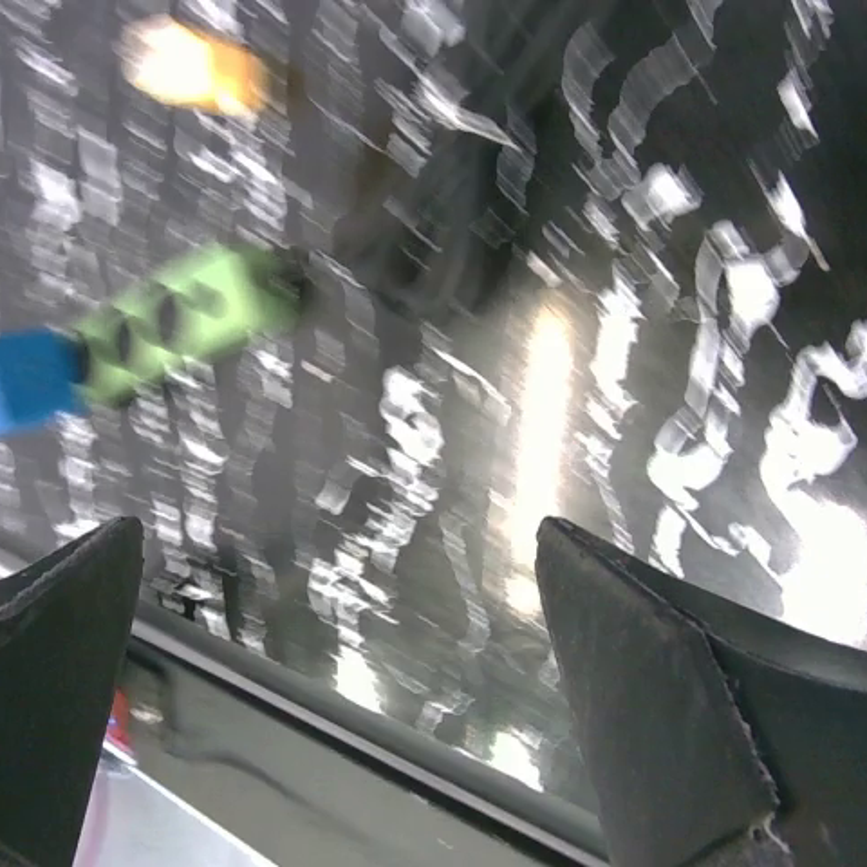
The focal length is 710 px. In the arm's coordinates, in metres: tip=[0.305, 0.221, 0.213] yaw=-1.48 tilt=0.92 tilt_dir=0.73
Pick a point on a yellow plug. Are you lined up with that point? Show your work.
Yellow plug: pixel (179, 64)
Spot straight below the gripper: (626, 420)
Error right in the image ≈ -0.212 m
Error up in the image ≈ 0.173 m
Image right, in the arm's axes = (cos(yaw), sin(yaw)) = (cos(-1.48), sin(-1.48)) = (0.091, -0.996)
Image up, in the arm's axes = (-sin(yaw), cos(yaw)) = (0.996, 0.091)
Move = error right * image right + error up * image up = -0.212 * (0.091, -0.996) + 0.173 * (0.996, 0.091) = (0.153, 0.227) m
Goal = tip + move = (0.305, 0.221) + (0.153, 0.227) = (0.458, 0.448) m
Distance to move = sqrt(0.153^2 + 0.227^2) = 0.274 m
Lined up (within 0.02 m)? 0.274 >= 0.02, so no
